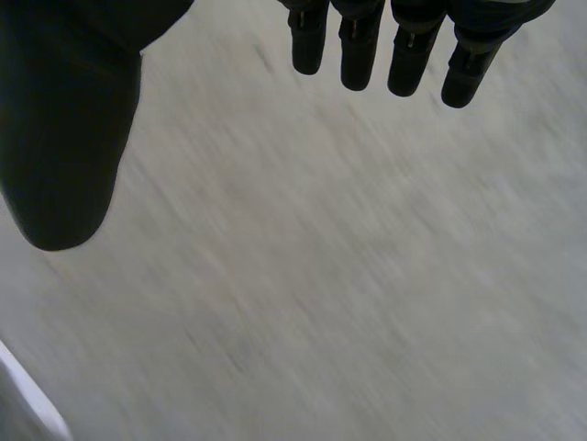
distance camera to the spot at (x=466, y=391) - 693 millimetres.
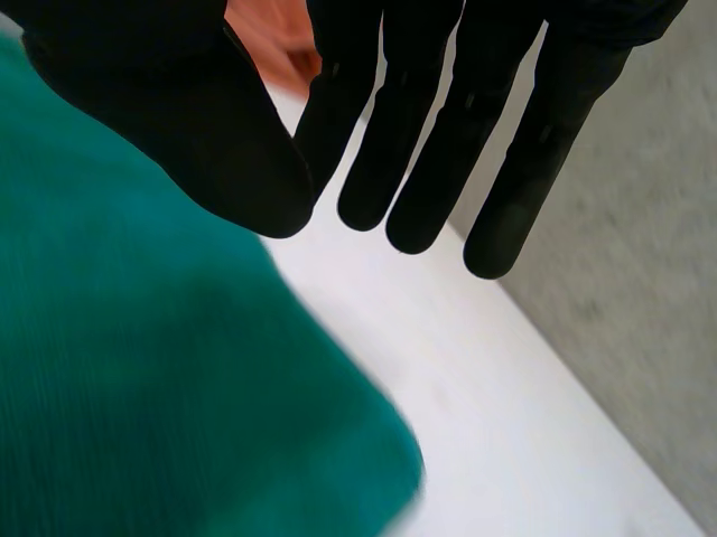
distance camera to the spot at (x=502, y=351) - 469 millimetres.
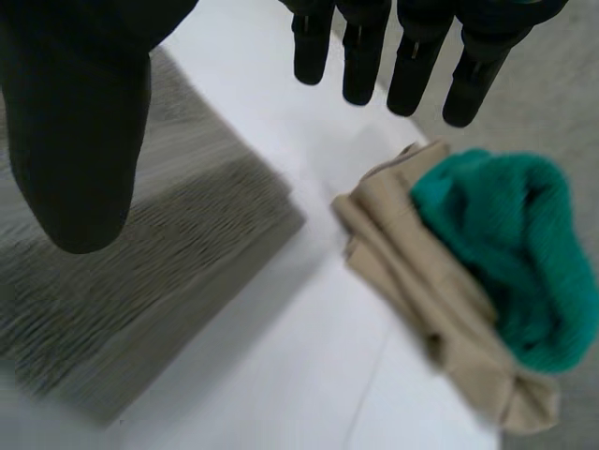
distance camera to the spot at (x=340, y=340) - 237 millimetres.
